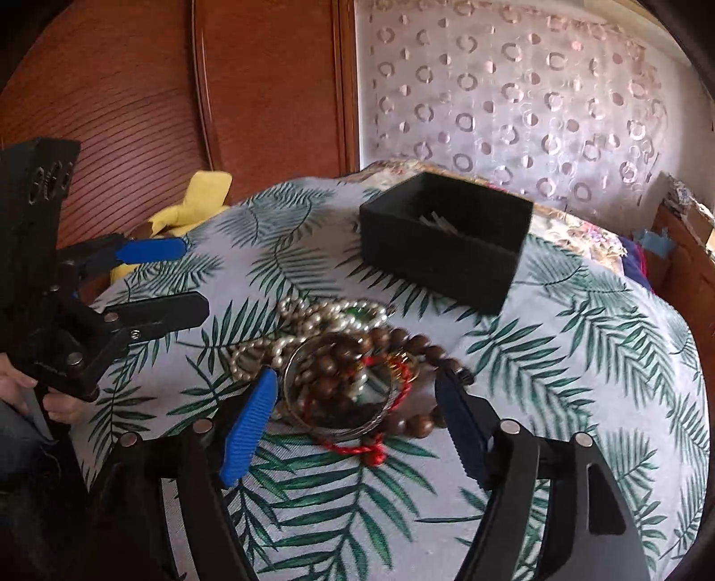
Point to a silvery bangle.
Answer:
(340, 427)

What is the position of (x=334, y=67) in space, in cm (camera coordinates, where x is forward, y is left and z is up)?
(92.8, 10.2, 108.1)

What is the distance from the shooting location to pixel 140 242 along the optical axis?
0.155 m

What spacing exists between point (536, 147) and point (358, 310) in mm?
1991

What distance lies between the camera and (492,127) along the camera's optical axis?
1.463 m

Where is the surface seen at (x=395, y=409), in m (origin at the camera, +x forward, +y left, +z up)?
(0.142, -0.021, -0.059)

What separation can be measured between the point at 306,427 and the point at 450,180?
10.43 inches

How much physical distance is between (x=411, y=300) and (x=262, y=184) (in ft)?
3.170

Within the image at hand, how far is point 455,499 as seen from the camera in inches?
4.09

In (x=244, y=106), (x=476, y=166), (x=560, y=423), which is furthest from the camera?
(x=476, y=166)

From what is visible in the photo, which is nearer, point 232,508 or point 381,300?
point 232,508

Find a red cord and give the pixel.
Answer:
(362, 449)

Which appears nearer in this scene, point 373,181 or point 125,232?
point 125,232

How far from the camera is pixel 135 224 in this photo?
0.614 meters

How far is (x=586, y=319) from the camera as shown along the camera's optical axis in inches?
7.08

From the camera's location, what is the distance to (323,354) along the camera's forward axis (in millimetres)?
154

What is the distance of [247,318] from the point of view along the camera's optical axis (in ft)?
0.666

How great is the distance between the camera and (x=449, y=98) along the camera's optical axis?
4.894 ft

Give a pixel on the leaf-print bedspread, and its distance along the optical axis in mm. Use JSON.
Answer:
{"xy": [581, 358], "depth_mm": 154}
